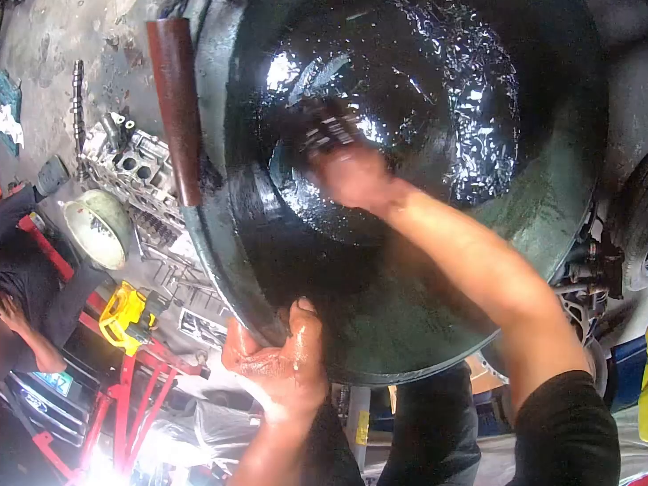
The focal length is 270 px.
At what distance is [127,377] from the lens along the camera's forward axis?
117.6cm

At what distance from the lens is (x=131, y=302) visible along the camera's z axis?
1.022 meters

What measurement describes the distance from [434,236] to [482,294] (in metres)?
0.090

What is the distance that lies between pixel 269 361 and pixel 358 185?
23.1cm

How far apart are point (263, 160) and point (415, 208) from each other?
8.13 inches

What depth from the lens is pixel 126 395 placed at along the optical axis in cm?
109.7

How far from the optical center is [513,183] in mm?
436

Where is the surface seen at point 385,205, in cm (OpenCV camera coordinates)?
(7.5, -4.6, 32.6)

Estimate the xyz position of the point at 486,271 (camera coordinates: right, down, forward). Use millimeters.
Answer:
(185, 31, 269)

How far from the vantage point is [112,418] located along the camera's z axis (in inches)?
39.18

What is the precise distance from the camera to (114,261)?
2.464ft

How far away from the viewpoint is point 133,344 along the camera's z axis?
0.982 m

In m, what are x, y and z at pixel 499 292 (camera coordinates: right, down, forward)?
(0.191, 0.052, 0.247)

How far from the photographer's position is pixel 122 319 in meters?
0.979

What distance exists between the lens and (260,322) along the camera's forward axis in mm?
169

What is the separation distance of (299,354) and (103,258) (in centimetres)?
103.6
